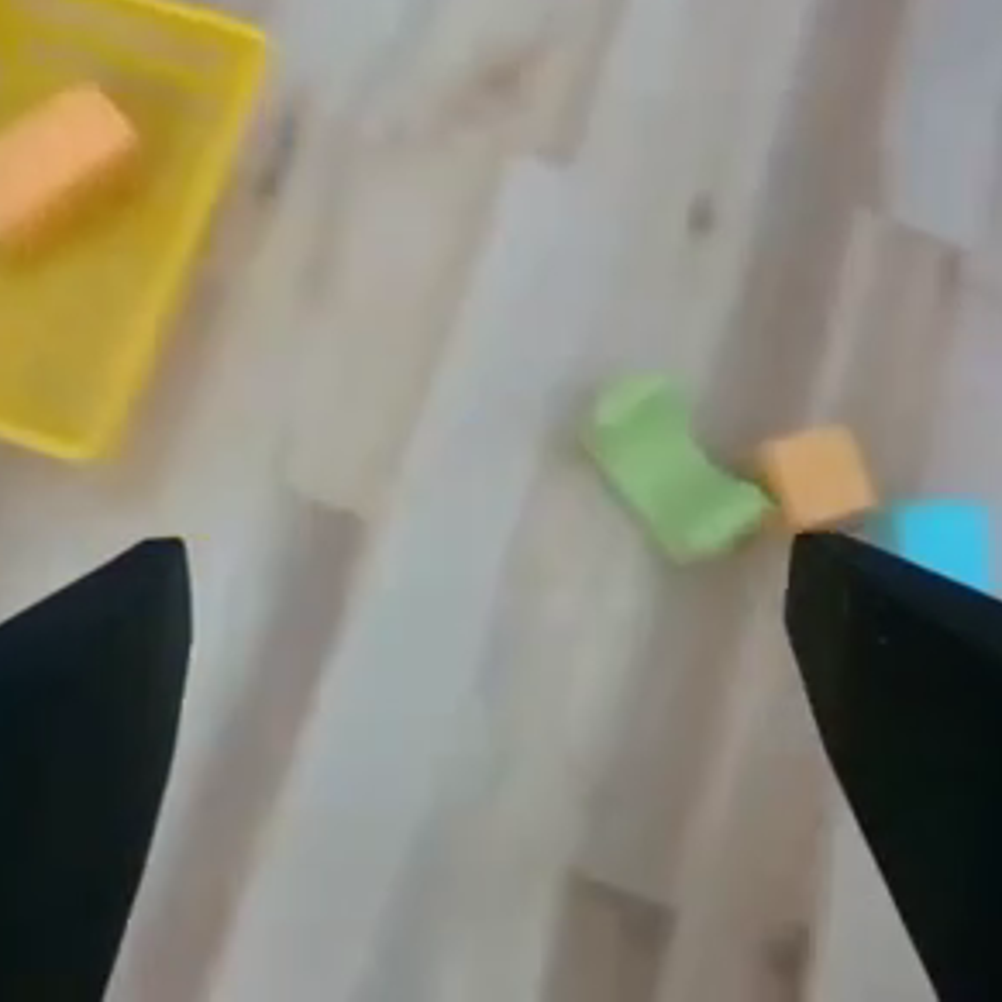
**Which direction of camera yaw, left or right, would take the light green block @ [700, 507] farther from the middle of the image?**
left

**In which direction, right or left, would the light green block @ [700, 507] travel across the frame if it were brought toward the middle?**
left

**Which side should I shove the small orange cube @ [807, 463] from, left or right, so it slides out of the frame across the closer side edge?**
left

